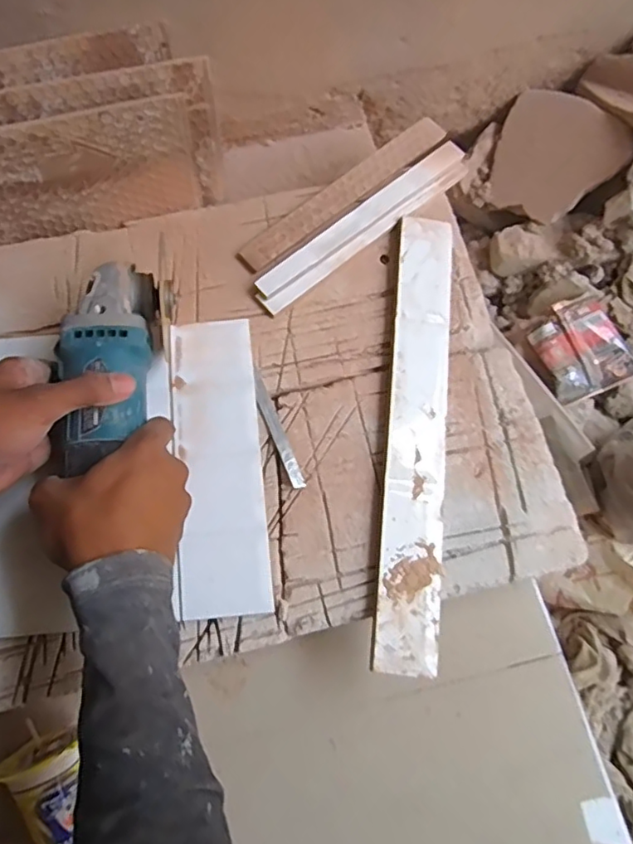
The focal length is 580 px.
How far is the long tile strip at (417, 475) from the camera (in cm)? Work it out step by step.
Opposite edges: (423, 217), (406, 675)
Actual span ≈ 39.0 cm
Span in the image = √((423 - 406)² + (675 - 217)²) = 458 px
Depth = focal length × actual span / span in the image = 580 × 39.0 / 458 = 49.4 cm
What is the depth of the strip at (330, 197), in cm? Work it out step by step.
Opposite edges: (243, 265), (438, 126)
Actual span ≈ 23.6 cm
Span in the image = √((438 - 243)² + (265 - 126)²) = 239 px
Depth = focal length × actual span / span in the image = 580 × 23.6 / 239 = 57.3 cm
